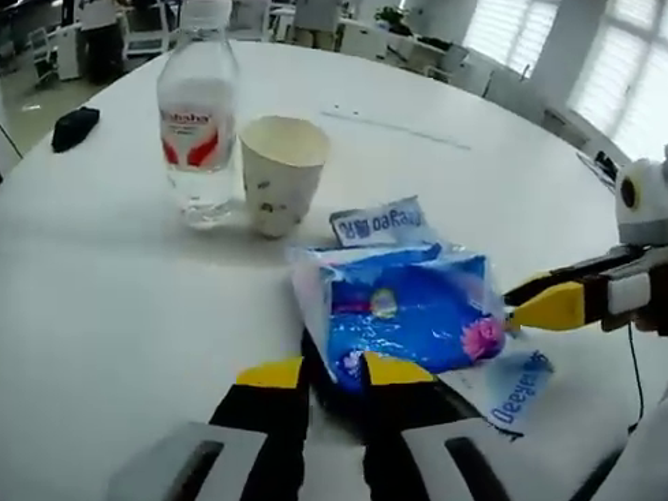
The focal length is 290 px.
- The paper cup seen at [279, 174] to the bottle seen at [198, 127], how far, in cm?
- Approx. 6.2 centimeters.
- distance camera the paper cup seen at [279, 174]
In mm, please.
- Approx. 183 millimeters.
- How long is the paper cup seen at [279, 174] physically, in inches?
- Approx. 3.8 inches.
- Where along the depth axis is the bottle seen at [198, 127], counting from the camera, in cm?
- Approx. 15.9 centimeters.
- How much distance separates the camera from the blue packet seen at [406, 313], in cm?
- Approx. 17.0 centimeters.
